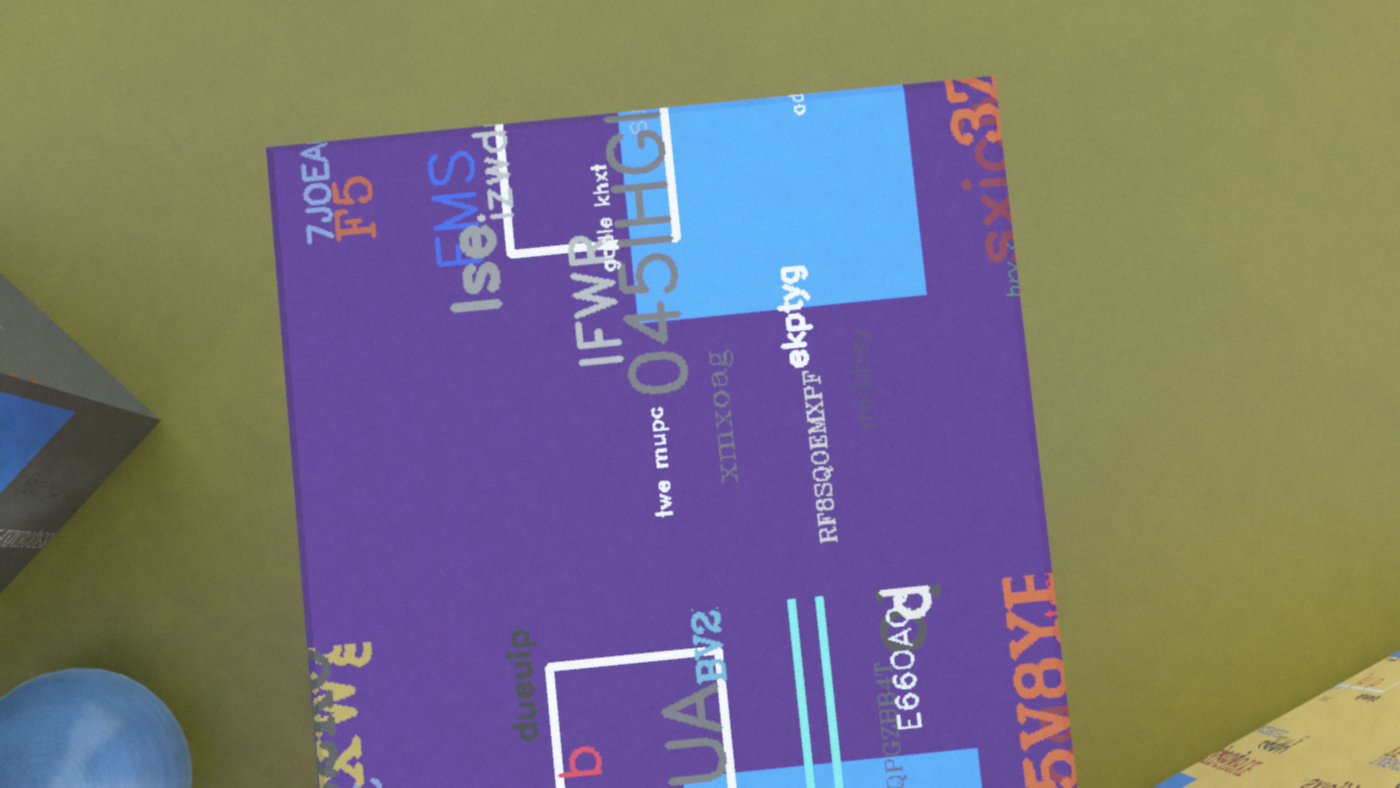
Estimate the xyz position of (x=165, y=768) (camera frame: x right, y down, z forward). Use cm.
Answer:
(-8.9, 6.3, 33.6)

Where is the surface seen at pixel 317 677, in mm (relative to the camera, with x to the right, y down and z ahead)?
(-35, 26, 184)

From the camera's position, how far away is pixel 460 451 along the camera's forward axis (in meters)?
0.186

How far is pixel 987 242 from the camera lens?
18.8 centimetres

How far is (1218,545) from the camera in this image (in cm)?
36.7

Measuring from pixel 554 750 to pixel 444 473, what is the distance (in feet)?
0.090

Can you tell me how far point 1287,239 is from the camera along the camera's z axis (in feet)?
1.220

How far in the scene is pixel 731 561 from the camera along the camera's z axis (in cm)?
18.5

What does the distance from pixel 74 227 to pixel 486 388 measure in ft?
0.690

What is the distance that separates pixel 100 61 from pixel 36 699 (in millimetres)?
120

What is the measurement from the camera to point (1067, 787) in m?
0.184

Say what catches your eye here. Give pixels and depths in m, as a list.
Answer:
- box (670,451): 0.186 m

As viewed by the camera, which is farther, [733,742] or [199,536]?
[199,536]

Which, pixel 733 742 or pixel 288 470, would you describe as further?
pixel 288 470

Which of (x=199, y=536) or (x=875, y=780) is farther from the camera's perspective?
(x=199, y=536)

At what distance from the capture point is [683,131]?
18.9cm

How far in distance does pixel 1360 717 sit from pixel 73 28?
26.0cm

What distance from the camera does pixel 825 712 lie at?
18.4cm
